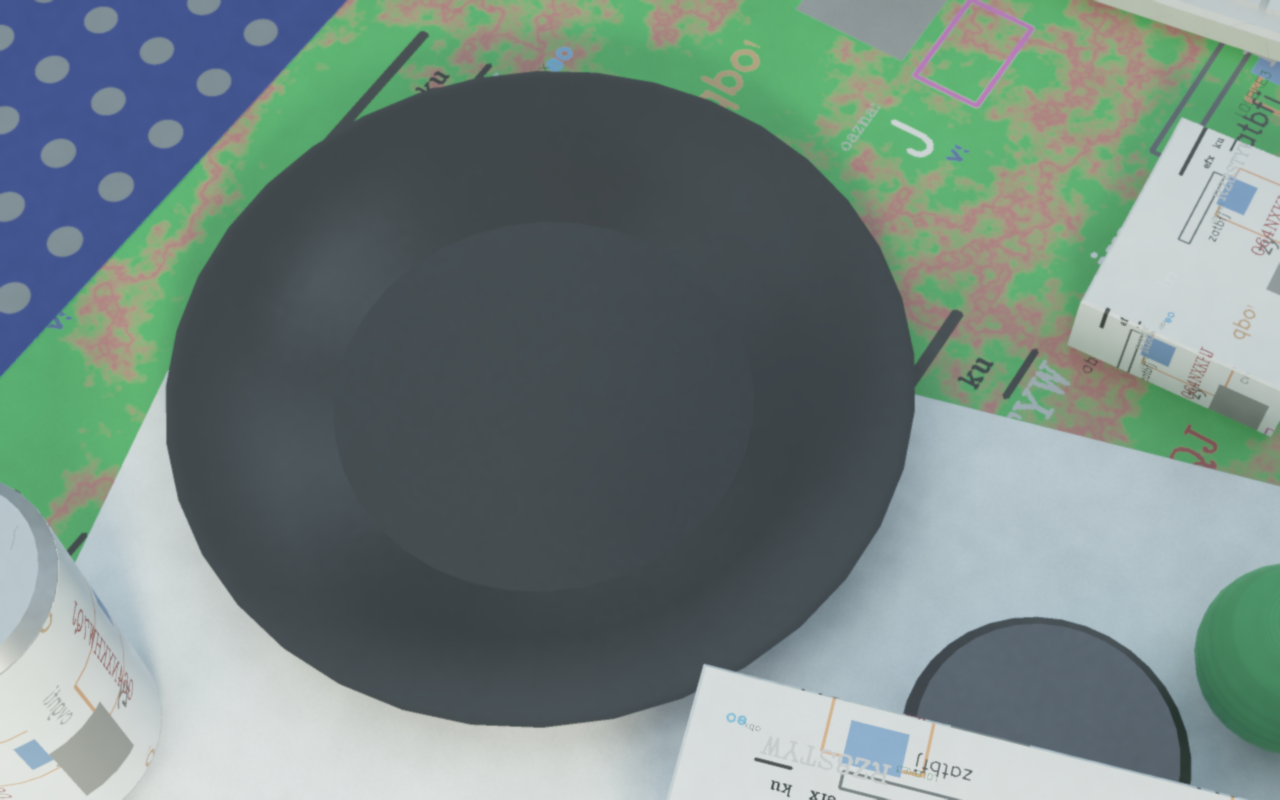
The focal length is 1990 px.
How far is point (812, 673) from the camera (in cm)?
62.9
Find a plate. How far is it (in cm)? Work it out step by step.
Pixel: (540, 399)
Opposite edges: (166, 399), (914, 399)
Span in pixels = 914 - 166 = 748 px
Actual span ~ 24.7 cm
Distance = focal length * actual span / span in pixels = 1990 * 24.7 / 748 = 65.7 cm
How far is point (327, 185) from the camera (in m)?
0.70
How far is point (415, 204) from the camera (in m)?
0.71
